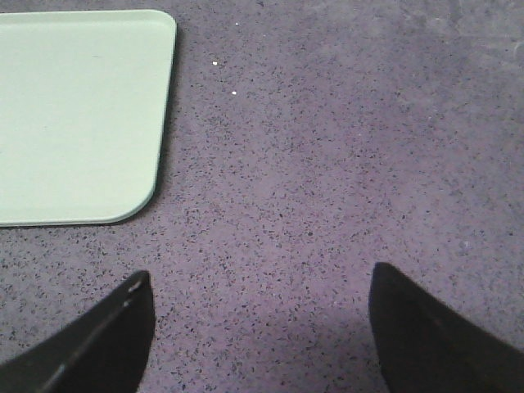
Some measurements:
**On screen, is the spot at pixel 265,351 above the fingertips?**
no

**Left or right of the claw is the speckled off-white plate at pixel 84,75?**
left

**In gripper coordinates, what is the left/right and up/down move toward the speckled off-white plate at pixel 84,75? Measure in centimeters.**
17.9 cm left and 3.3 cm up

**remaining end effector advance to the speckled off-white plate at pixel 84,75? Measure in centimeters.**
31.8 cm

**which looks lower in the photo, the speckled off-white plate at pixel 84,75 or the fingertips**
the fingertips

